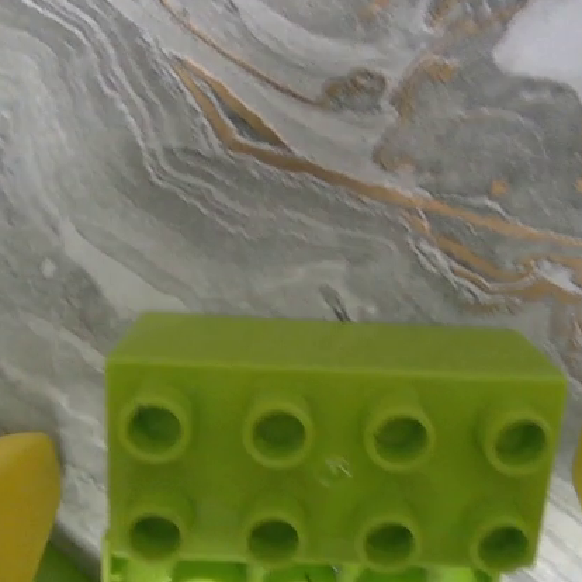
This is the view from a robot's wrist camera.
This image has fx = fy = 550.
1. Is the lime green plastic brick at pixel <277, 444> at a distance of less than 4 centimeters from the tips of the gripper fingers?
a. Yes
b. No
a.
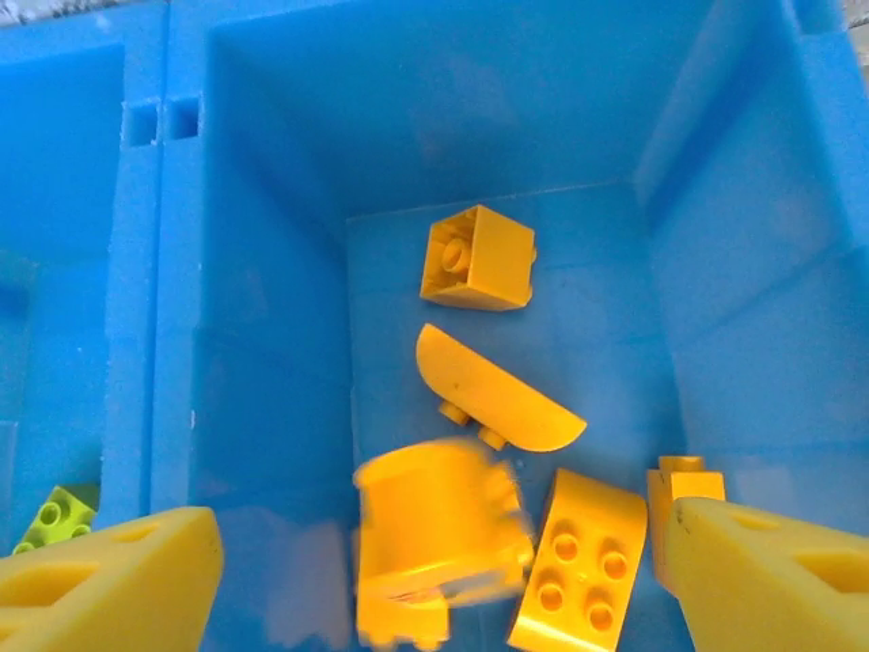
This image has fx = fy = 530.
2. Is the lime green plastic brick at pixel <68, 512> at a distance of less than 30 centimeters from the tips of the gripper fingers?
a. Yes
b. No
a.
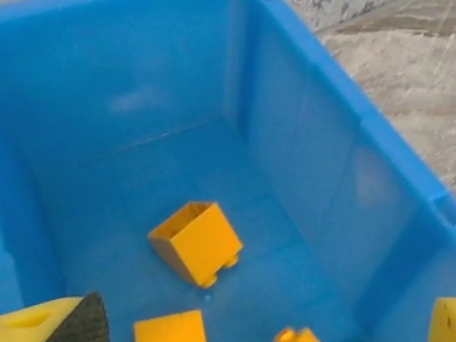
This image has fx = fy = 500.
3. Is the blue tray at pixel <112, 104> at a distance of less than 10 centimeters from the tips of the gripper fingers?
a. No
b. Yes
a.
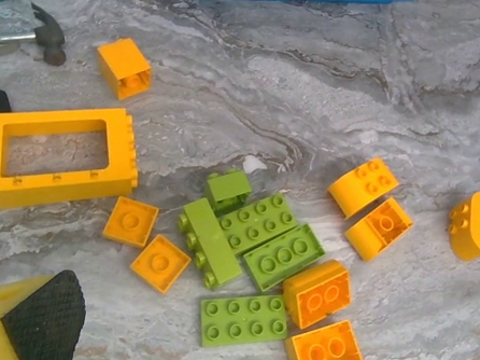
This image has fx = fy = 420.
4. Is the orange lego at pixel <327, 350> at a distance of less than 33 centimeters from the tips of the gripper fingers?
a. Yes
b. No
a.
